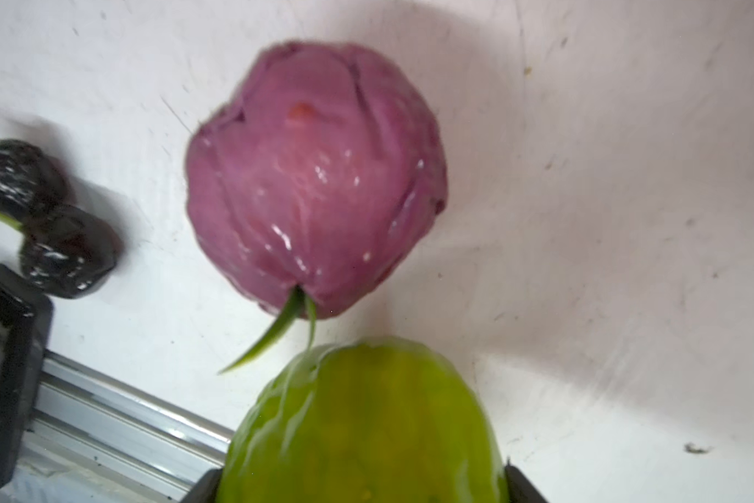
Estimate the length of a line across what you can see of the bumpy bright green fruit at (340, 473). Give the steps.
Real size ≈ 5.9 cm
Endpoints: (223, 473), (503, 473)
Size in pixels = 503 − 223 = 280 px
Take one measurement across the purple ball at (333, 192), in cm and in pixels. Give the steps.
Real size ≈ 4.3 cm
Endpoints: (232, 100), (404, 256)
Size in pixels = √((404 − 232)² + (256 − 100)²) = 232 px
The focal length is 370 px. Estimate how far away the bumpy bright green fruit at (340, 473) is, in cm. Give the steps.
Depth = focal length × real size / size in pixels = 370 × 5.9 / 280 = 7.8 cm
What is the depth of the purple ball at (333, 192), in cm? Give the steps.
Depth = focal length × real size / size in pixels = 370 × 4.3 / 232 = 6.9 cm
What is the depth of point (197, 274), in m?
0.142
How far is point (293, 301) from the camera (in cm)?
7.1
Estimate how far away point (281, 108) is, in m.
0.065
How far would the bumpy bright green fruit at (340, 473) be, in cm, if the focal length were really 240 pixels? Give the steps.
Depth = focal length × real size / size in pixels = 240 × 5.9 / 280 = 5.1 cm
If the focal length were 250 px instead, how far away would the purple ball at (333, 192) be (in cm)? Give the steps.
Depth = focal length × real size / size in pixels = 250 × 4.3 / 232 = 4.6 cm
